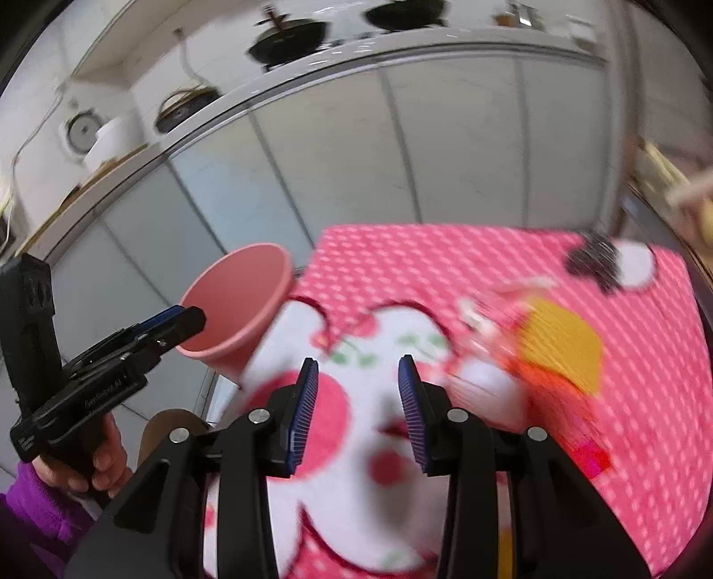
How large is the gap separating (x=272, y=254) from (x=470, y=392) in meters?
0.365

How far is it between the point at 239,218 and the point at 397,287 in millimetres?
834

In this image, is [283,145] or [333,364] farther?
[283,145]

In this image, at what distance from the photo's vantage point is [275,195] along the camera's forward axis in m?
0.853

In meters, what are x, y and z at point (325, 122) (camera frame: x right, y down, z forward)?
(-0.090, -0.485, 0.668)

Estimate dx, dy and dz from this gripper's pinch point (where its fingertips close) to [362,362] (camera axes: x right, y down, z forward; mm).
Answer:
(4, 26, 112)

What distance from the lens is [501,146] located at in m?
0.662

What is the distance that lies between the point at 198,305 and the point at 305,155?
0.557 metres

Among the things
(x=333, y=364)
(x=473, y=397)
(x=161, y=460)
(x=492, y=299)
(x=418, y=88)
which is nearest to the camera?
(x=161, y=460)

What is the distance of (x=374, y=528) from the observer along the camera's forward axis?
0.139m

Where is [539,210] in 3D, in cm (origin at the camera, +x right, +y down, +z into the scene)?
(65.9, -29.8, 79.9)

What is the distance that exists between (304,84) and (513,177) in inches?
27.38

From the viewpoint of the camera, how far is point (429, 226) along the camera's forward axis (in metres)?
0.325

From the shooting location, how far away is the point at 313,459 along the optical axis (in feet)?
0.621

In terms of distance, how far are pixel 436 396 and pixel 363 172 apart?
800 millimetres

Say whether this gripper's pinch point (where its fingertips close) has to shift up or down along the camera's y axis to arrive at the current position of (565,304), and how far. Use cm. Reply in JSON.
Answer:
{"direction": "up", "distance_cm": 2.5}

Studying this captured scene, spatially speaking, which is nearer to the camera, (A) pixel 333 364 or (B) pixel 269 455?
(B) pixel 269 455

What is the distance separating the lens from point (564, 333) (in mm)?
156

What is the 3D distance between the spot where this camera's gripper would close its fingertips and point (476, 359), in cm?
9.2

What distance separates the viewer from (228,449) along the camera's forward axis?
0.199 feet

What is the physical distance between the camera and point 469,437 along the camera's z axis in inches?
2.62

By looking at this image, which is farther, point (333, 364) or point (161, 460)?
point (333, 364)

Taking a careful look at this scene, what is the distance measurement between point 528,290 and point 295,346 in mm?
225

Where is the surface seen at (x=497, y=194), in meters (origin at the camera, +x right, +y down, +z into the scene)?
(0.466, -0.328, 0.786)

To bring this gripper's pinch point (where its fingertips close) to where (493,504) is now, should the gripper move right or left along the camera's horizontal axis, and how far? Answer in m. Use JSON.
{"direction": "right", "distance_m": 0.030}

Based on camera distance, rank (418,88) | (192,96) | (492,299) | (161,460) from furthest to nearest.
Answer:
(192,96), (418,88), (492,299), (161,460)

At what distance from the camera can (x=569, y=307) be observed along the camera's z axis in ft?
0.673
